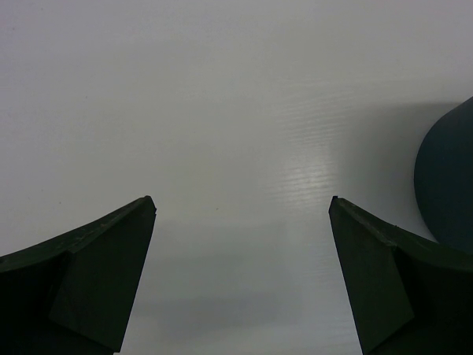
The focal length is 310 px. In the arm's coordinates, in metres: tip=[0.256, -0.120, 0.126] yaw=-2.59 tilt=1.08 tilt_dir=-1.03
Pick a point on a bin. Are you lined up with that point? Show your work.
Bin: at (464, 182)
Going straight down, the gripper lands at: (245, 217)
Error right in the image ≈ 0.157 m
Error up in the image ≈ 0.019 m
Image right, in the arm's axes = (cos(yaw), sin(yaw)) = (cos(-2.59), sin(-2.59)) = (-0.852, -0.524)
Image up, in the arm's axes = (-sin(yaw), cos(yaw)) = (0.524, -0.852)
Move = error right × image right + error up × image up = 0.157 × (-0.852, -0.524) + 0.019 × (0.524, -0.852) = (-0.124, -0.098) m
Goal = tip + move = (0.256, -0.120) + (-0.124, -0.098) = (0.132, -0.218) m
Distance to move = √((-0.124)² + (-0.098)²) = 0.158 m
Lined up (within 0.02 m)? 0.158 ≥ 0.02, so no
